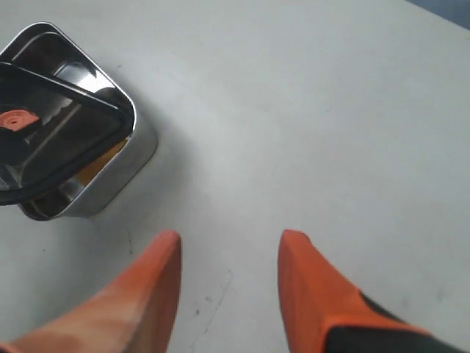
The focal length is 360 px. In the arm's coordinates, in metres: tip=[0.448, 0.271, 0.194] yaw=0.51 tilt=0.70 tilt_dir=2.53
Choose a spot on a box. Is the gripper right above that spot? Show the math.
Box: pixel (126, 171)
Spot straight below the gripper: (313, 259)
Offset right in the picture: about -0.188 m
Offset up in the picture: about 0.087 m
Picture right, in the arm's axes = (cos(yaw), sin(yaw)) = (cos(0.51), sin(0.51)) = (0.873, 0.488)
Picture up, in the arm's axes = (-sin(yaw), cos(yaw)) = (-0.488, 0.873)
Move = offset right * picture right + offset up * picture up = -0.188 * (0.873, 0.488) + 0.087 * (-0.488, 0.873) = (-0.207, -0.016) m
Goal = tip + move = (0.448, 0.271) + (-0.207, -0.016) = (0.241, 0.255) m
Distance to move = sqrt((-0.207)^2 + (-0.016)^2) = 0.208 m
Lined up (within 0.02 m)? 0.208 >= 0.02, so no
